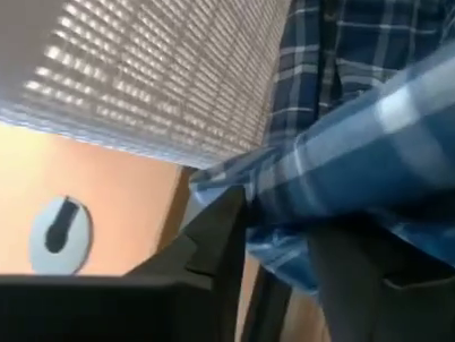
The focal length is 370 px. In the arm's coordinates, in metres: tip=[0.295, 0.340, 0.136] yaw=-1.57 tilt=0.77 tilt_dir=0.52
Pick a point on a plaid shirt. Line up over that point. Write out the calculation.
Plaid shirt: pixel (335, 179)
Where the gripper would land: (280, 205)
Gap right in the image ≈ 0.022 m
Gap up in the image ≈ 0.002 m
Image right, in the arm's axes = (cos(yaw), sin(yaw)) = (cos(-1.57), sin(-1.57)) = (0.001, -1.000)
Image up, in the arm's axes = (-sin(yaw), cos(yaw)) = (1.000, 0.001)
Move = gap right × image right + gap up × image up = 0.022 × (0.001, -1.000) + 0.002 × (1.000, 0.001) = (0.002, -0.022) m
Target = tip + move = (0.295, 0.340) + (0.002, -0.022) = (0.297, 0.318) m
Distance to move = √(0.002² + (-0.022)²) = 0.022 m
Lined up before moving (within 0.02 m)? 0.022 ≥ 0.02, so no
